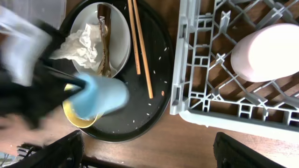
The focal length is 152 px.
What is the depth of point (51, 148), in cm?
6.8
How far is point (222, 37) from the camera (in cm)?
27.1
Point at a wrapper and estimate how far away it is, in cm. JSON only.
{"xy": [104, 38], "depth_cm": 34.4}
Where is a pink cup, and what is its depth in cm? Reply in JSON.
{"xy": [268, 49], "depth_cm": 16.4}
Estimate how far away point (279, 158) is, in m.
0.26
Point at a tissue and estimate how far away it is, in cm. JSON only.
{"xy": [82, 42], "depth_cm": 37.0}
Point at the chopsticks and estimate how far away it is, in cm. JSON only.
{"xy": [143, 55], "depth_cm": 32.6}
